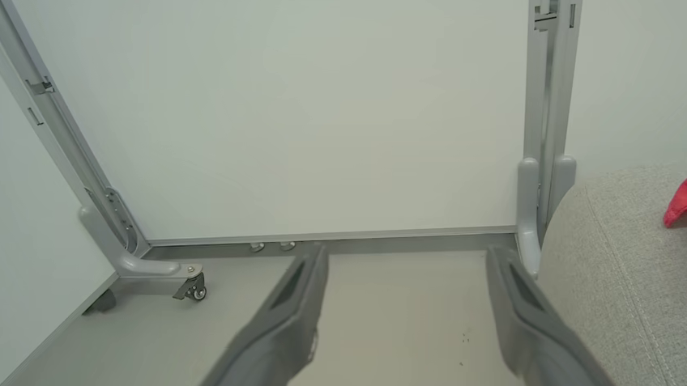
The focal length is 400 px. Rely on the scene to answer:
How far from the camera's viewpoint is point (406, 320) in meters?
0.76

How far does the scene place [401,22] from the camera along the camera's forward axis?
695mm

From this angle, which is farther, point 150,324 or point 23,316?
point 150,324

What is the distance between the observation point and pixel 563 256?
0.44 metres

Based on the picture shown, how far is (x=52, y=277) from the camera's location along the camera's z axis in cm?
84.7

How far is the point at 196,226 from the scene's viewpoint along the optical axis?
1.04 m

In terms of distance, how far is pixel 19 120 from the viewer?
813 mm

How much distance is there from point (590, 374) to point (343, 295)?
0.83 meters

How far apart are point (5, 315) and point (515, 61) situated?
3.344 feet

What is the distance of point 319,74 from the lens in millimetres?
774

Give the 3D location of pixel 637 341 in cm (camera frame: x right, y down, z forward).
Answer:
(23.0, 11.6, 27.7)

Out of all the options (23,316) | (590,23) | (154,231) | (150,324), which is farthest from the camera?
(154,231)

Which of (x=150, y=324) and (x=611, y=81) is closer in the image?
(x=611, y=81)

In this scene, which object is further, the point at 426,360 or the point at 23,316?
the point at 23,316

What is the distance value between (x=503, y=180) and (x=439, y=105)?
205mm

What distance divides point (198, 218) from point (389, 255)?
0.48 metres

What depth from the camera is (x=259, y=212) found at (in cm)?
97.4

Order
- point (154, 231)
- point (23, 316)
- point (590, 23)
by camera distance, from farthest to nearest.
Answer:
point (154, 231) → point (23, 316) → point (590, 23)

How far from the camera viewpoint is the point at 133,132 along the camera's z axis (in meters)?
0.94

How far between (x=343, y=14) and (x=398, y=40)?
0.10 metres

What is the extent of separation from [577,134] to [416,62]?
0.33m

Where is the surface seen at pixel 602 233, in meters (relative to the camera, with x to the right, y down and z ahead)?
(0.272, 0.042, 0.387)

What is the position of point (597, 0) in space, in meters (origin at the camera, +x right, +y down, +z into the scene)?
(0.401, -0.307, 0.602)
